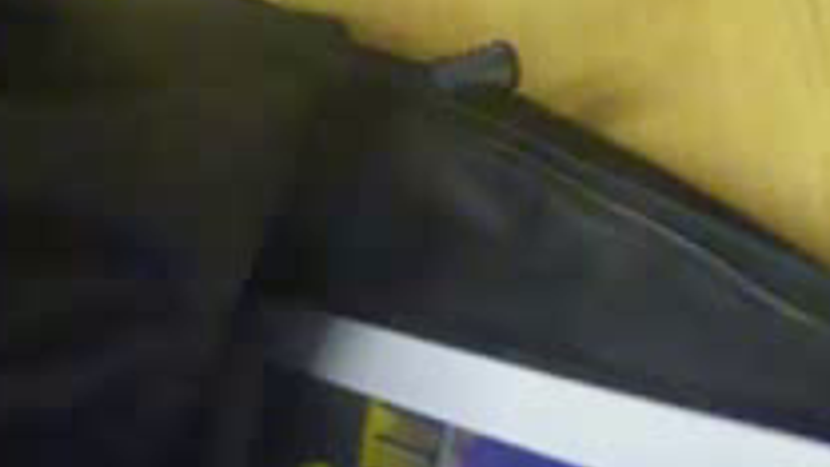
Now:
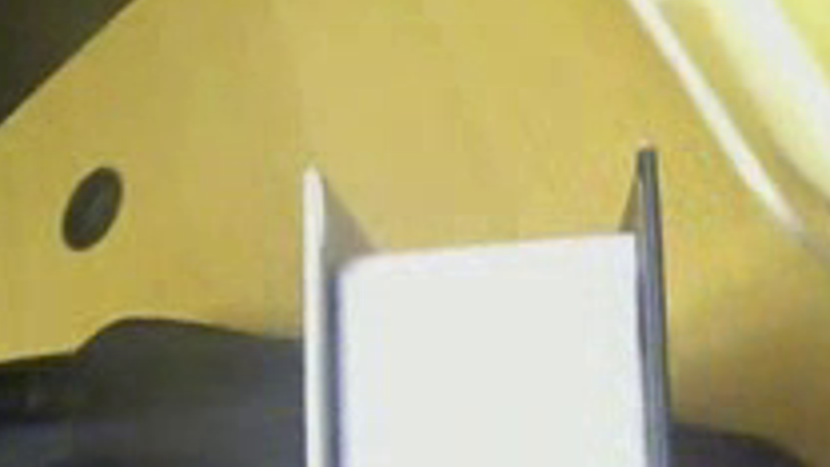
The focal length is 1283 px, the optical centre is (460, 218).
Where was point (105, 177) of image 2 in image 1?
out of view
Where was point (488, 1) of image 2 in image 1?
out of view
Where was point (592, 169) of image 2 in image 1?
out of view
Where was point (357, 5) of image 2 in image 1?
out of view
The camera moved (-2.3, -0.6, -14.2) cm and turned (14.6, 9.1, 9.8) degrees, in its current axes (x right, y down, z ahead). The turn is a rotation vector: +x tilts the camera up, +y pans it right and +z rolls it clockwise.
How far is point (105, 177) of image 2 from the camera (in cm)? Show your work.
Match in image 1: out of view, so can't triangulate
Estimated depth ≈ 73.8 cm
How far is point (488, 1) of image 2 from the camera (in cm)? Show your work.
Match in image 1: out of view, so can't triangulate
Estimated depth ≈ 59.0 cm
